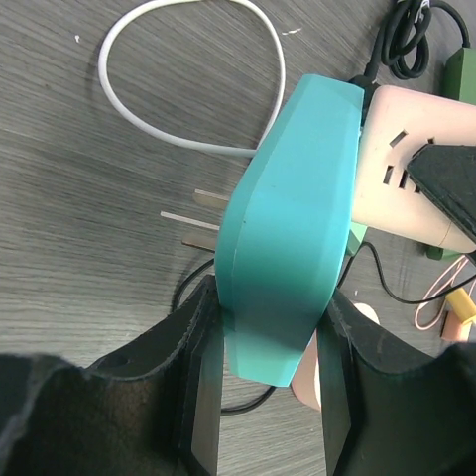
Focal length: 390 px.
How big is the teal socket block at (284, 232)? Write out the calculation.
Real size: about 12.9 cm
Edge pixels: (248, 378), (323, 78)
Size in the image = sqrt((323 - 248)^2 + (378 - 78)^2) = 309 px
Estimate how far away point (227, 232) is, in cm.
9.3
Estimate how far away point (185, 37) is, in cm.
22.8
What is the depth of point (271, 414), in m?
0.32
